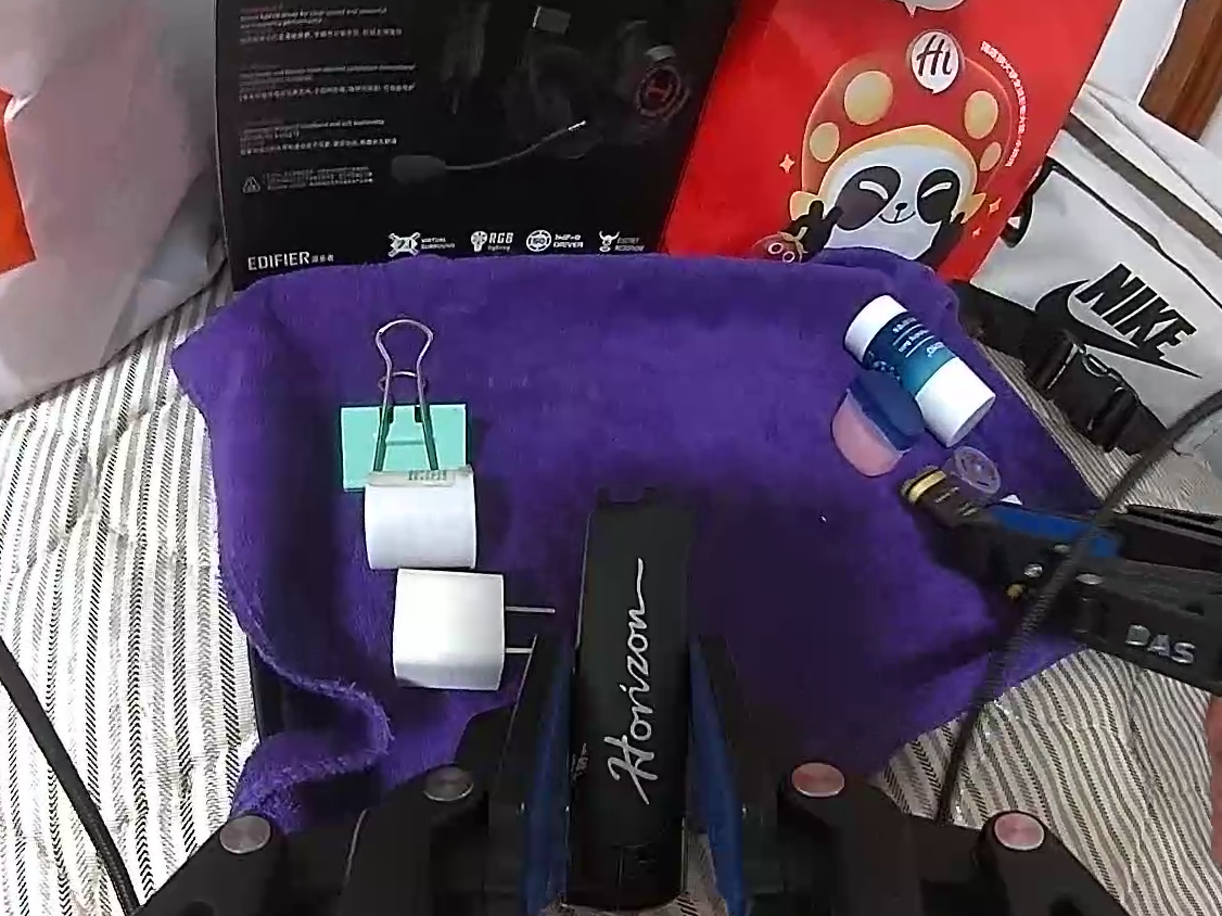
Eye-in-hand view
- Tell me whether the white charger plug needs to go down or up in the image to reach the purple towel at pixel x=639, y=372.
- Up
- For the white charger plug, the stationary target, which direction must the purple towel at pixel x=639, y=372 be moved horizontally in the image?
- Left
- Relative to the black tube marked Horizon at pixel x=631, y=688, where is the white roll at pixel x=419, y=524 along the camera's left/right, up/down and forward/back axes? Answer in cm.
- 5.7 cm to the left; 2.5 cm up; 6.1 cm forward
- From the camera's view, does the red panda bag at pixel x=900, y=58 sit to the right or to the left of the black tube marked Horizon?
- Right
- Within the camera frame, is the white roll situated up or down from the black headset box at pixel x=487, y=25?
- Down
- From the viewpoint of the camera, is the white Nike bag at pixel x=1149, y=275 to the right or left of the red panda bag at pixel x=900, y=58?
- Right
- to bring the white Nike bag at pixel x=1149, y=275 to the black headset box at pixel x=487, y=25, closer to camera or farther from camera?
- Closer
- The green binder clip is where the black tube marked Horizon has to end up. Which way does it move, left or right?
- Left
